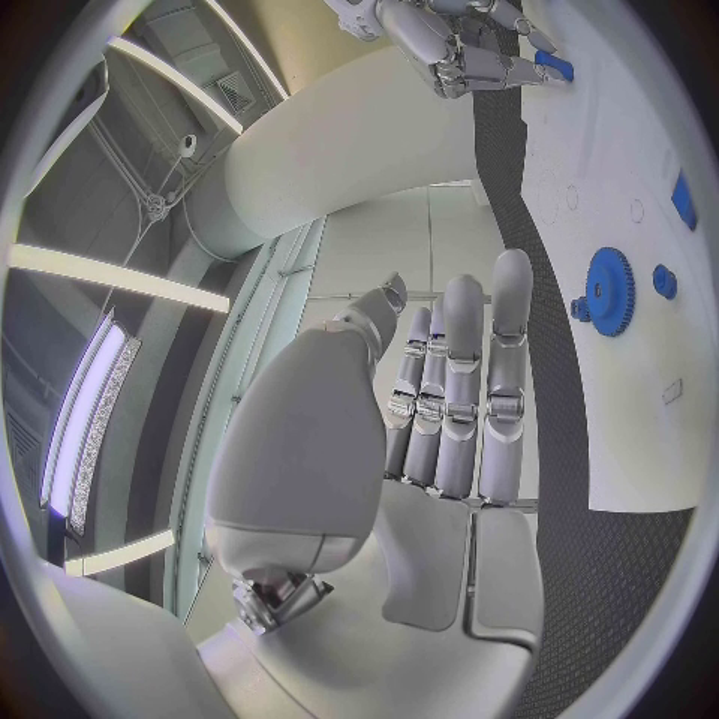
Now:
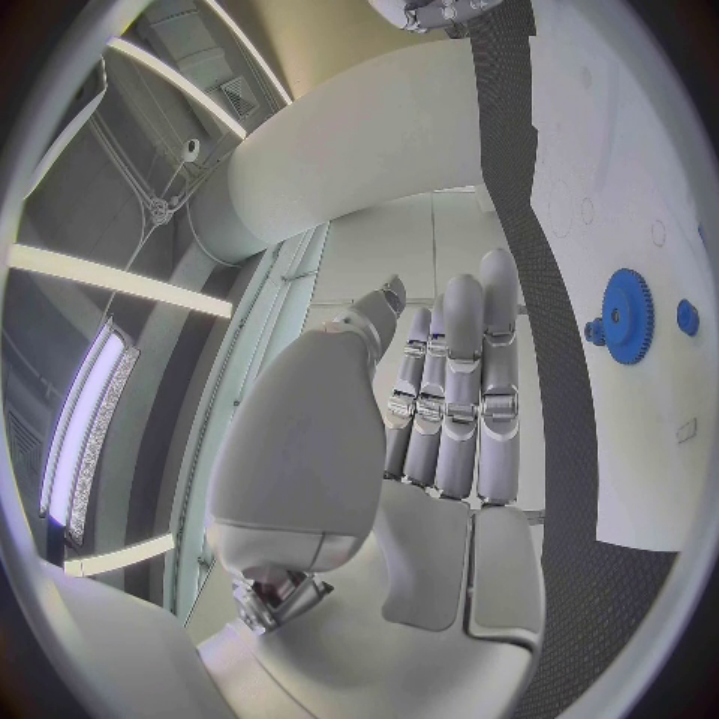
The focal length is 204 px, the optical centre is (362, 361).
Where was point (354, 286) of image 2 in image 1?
[351, 280]
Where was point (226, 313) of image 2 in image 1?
[224, 309]
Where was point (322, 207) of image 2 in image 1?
[319, 202]
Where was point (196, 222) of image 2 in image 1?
[193, 218]
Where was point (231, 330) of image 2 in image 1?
[228, 325]
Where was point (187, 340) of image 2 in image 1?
[185, 336]
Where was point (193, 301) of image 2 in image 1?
[191, 297]
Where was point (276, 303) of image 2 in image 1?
[273, 298]
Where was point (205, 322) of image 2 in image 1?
[203, 318]
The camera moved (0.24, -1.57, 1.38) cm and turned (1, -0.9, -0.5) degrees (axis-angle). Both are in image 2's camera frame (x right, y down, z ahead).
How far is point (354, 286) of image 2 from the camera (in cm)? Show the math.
In image 1: (351, 280)
Lens distortion: too large to triangulate
Depth by eye ≈ 132.0 cm
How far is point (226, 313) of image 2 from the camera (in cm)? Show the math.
In image 1: (224, 309)
Lens distortion: too large to triangulate
Depth by eye ≈ 123.6 cm
